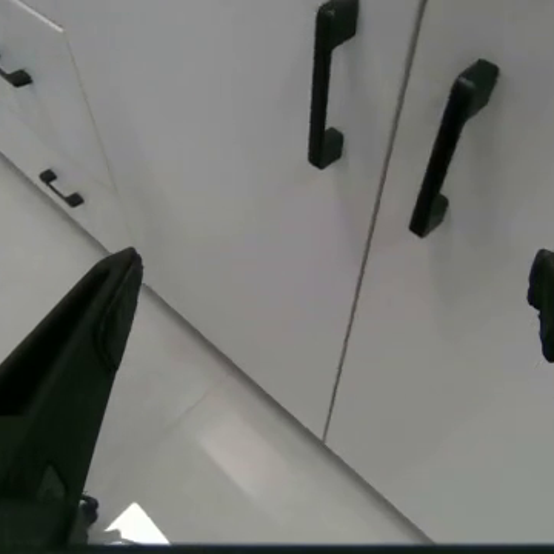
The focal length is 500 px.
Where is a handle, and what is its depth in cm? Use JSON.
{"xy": [476, 82], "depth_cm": 21.5}
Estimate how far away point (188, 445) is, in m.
0.793
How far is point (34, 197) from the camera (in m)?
1.083
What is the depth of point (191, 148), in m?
0.460
